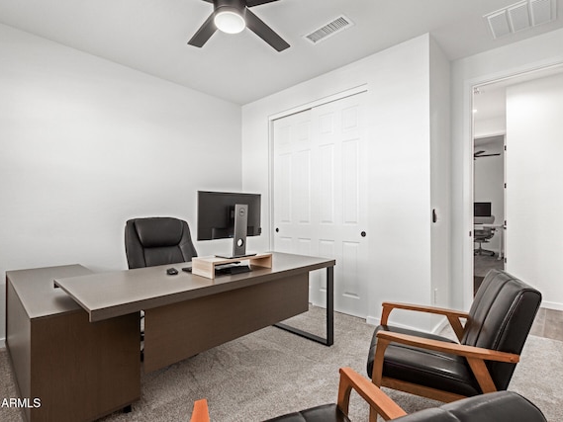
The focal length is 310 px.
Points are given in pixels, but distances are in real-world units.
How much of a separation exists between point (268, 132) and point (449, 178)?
236 centimetres

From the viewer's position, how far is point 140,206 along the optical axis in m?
3.56

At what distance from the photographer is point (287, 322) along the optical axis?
319cm

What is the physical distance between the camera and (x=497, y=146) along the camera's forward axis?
7.67 meters

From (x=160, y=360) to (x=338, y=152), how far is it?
107 inches

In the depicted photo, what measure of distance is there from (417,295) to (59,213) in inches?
136

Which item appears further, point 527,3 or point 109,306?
point 527,3

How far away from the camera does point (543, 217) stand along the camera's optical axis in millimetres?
3654

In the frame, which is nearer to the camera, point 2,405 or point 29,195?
point 2,405

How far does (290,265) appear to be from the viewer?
2.39 m

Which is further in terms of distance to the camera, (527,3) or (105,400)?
(527,3)

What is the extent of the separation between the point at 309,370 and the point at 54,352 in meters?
1.54

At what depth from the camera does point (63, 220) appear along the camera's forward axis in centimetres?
301

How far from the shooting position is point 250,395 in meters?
1.92

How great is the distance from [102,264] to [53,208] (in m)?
0.72

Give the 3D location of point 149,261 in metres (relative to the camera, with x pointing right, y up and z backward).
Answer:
(-1.08, -0.41, -2.56)

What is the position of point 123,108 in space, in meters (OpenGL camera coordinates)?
(-1.74, 1.13, -3.43)

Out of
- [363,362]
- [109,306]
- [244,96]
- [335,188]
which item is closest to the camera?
[109,306]

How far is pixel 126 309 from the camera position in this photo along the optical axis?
56.6 inches

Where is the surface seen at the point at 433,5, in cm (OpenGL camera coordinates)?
(120, 162, -242)

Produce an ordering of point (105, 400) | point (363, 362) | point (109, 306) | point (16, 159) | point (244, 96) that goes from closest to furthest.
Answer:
1. point (109, 306)
2. point (105, 400)
3. point (363, 362)
4. point (16, 159)
5. point (244, 96)

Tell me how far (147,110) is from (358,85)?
2.42 m

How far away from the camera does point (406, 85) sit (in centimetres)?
293
